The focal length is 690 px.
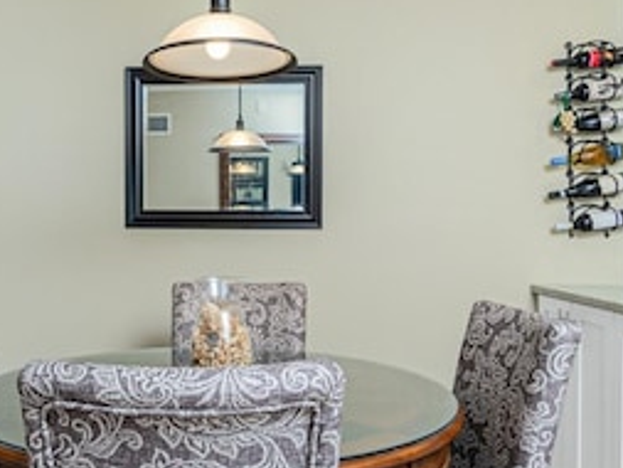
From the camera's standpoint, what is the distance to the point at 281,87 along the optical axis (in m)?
2.95

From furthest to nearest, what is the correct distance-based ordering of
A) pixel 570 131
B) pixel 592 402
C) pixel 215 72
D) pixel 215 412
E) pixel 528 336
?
1. pixel 570 131
2. pixel 592 402
3. pixel 215 72
4. pixel 528 336
5. pixel 215 412

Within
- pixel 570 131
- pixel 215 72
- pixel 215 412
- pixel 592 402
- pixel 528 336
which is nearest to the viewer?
pixel 215 412

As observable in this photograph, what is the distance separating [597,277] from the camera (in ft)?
10.2

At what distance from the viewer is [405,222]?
3.04m

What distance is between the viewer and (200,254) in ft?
9.73

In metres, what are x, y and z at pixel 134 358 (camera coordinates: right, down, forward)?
(-0.54, 0.37, 2.02)

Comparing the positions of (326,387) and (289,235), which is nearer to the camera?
(326,387)

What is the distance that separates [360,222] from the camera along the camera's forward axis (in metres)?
3.02

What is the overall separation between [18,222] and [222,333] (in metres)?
1.72

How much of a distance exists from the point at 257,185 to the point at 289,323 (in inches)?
30.2

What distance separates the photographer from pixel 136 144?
9.54ft

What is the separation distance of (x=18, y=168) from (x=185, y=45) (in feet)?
5.19

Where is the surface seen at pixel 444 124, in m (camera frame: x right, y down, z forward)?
(0.54, -0.47, 3.05)

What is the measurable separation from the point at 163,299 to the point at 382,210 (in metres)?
1.02

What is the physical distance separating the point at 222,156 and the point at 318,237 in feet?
1.76

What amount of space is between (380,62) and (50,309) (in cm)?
178

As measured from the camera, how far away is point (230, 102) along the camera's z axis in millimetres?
2914

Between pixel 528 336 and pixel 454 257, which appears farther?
pixel 454 257

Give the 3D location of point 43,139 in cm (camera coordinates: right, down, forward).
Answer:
(-119, -42, 292)

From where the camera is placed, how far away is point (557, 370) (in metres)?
1.47

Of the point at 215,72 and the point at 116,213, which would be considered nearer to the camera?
the point at 215,72

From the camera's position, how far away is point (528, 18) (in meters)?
3.08
